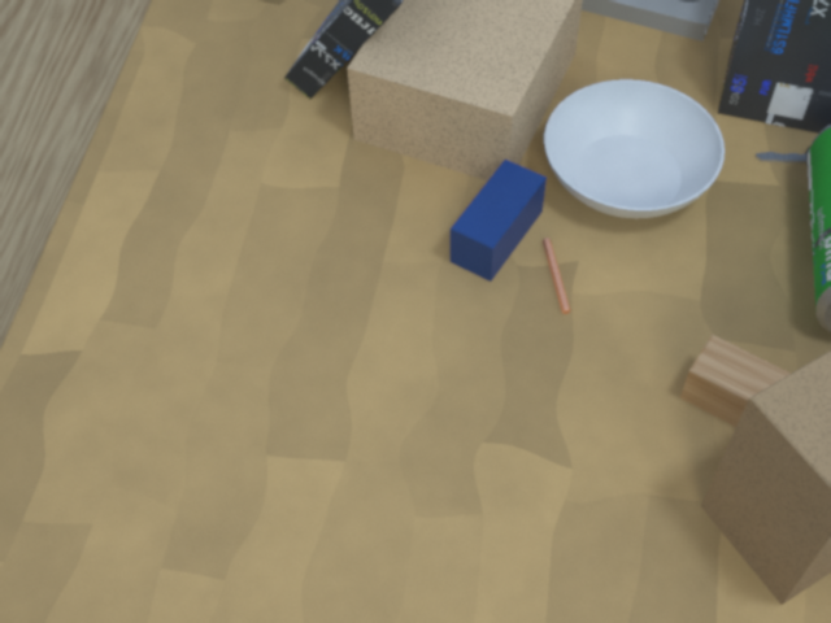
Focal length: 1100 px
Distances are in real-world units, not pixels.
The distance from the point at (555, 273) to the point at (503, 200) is 0.05 meters.
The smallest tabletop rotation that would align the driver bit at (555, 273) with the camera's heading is 7 deg.
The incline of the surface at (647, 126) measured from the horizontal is 45 deg.
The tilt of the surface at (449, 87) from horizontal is 0 deg.
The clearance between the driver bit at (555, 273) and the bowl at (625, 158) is 0.03 meters.
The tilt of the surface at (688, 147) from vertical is 42 deg.
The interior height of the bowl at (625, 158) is 0.03 meters.
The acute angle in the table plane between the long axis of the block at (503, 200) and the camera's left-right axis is 58 deg.
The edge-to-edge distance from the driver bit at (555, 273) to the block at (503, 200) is 0.01 meters.
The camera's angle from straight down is 35 deg.
